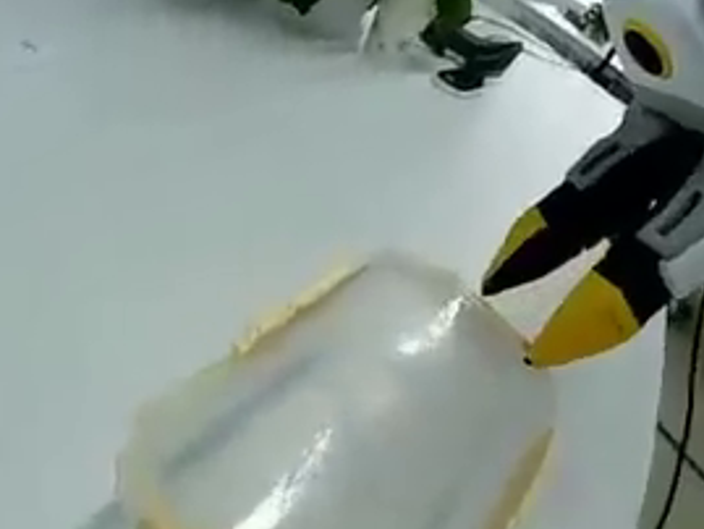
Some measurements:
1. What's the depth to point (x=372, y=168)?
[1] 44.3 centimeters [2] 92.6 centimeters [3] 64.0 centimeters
[1] 44.3 centimeters
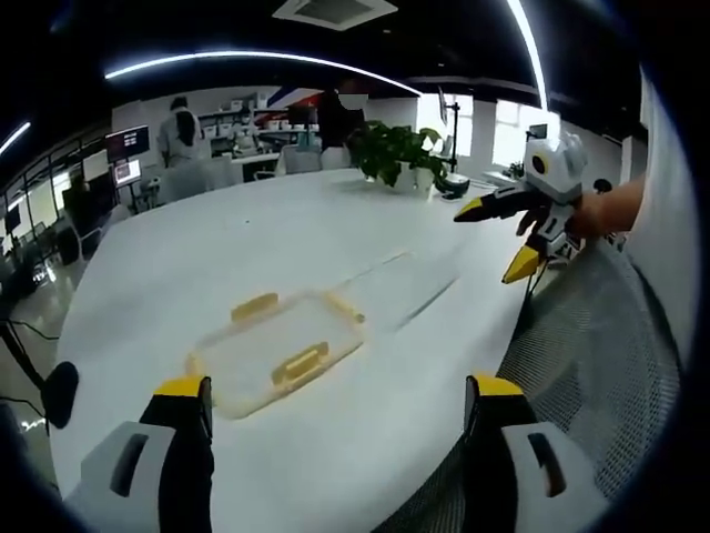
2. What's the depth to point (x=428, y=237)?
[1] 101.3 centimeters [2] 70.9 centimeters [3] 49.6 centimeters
[3] 49.6 centimeters
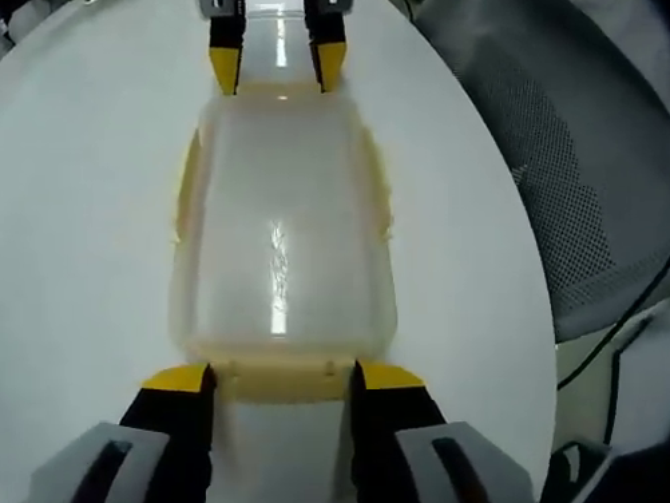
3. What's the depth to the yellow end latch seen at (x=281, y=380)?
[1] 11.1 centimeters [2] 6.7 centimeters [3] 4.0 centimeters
[1] 11.1 centimeters
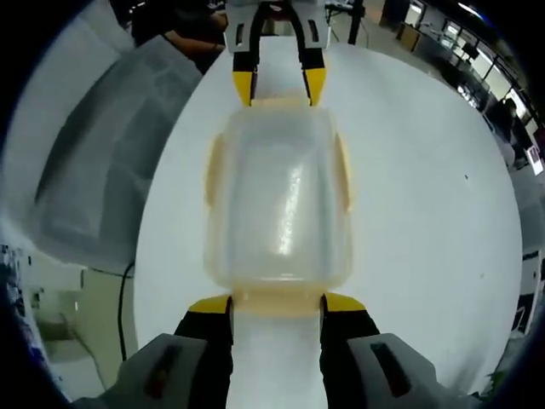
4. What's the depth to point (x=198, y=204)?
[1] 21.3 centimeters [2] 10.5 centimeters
[1] 21.3 centimeters
